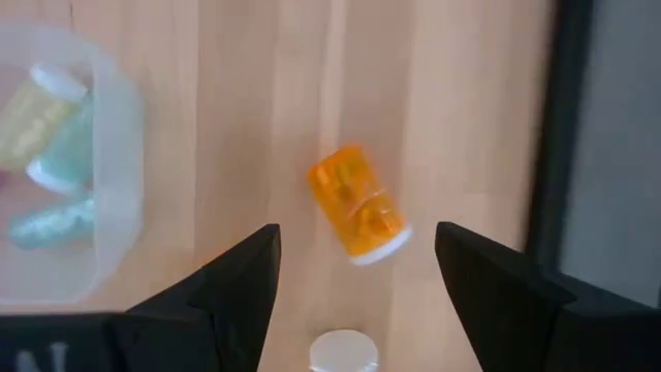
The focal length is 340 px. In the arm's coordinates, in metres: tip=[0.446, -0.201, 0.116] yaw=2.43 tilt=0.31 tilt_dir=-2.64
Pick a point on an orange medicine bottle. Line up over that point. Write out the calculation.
Orange medicine bottle: at (373, 230)
Where the gripper would land: (326, 204)
Gap right in the image: about 0.027 m
Gap up in the image: about -0.015 m
Image right, in the arm's axes = (cos(yaw), sin(yaw)) = (cos(2.43), sin(2.43)) = (-0.757, 0.653)
Image up, in the arm's axes = (-sin(yaw), cos(yaw)) = (-0.653, -0.757)
Move = gap right * image right + gap up * image up = 0.027 * (-0.757, 0.653) + (-0.015) * (-0.653, -0.757) = (-0.011, 0.029) m
Goal = tip + move = (0.446, -0.201) + (-0.011, 0.029) = (0.435, -0.172) m
Length of the move = sqrt((-0.011)^2 + 0.029^2) = 0.031 m
Lined up already (within 0.02 m)? 0.031 >= 0.02, so no
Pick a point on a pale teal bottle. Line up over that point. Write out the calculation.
Pale teal bottle: at (58, 225)
Where the gripper would land: (326, 204)
Gap right in the image: about -0.158 m
Gap up in the image: about -0.010 m
Image right, in the arm's axes = (cos(yaw), sin(yaw)) = (cos(2.43), sin(2.43)) = (-0.757, 0.653)
Image up, in the arm's axes = (-sin(yaw), cos(yaw)) = (-0.653, -0.757)
Move = gap right * image right + gap up * image up = -0.158 * (-0.757, 0.653) + (-0.010) * (-0.653, -0.757) = (0.126, -0.096) m
Goal = tip + move = (0.446, -0.201) + (0.126, -0.096) = (0.572, -0.297) m
Length of the move = sqrt(0.126^2 + (-0.096)^2) = 0.158 m
Lined up already (within 0.02 m)? 0.158 >= 0.02, so no
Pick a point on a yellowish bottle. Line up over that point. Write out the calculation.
Yellowish bottle: at (49, 96)
Where the gripper would land: (326, 204)
Gap right in the image: about -0.164 m
Gap up in the image: about 0.066 m
Image right, in the arm's axes = (cos(yaw), sin(yaw)) = (cos(2.43), sin(2.43)) = (-0.757, 0.653)
Image up, in the arm's axes = (-sin(yaw), cos(yaw)) = (-0.653, -0.757)
Move = gap right * image right + gap up * image up = -0.164 * (-0.757, 0.653) + 0.066 * (-0.653, -0.757) = (0.081, -0.157) m
Goal = tip + move = (0.446, -0.201) + (0.081, -0.157) = (0.527, -0.358) m
Length of the move = sqrt(0.081^2 + (-0.157)^2) = 0.177 m
Lined up already (within 0.02 m)? 0.177 >= 0.02, so no
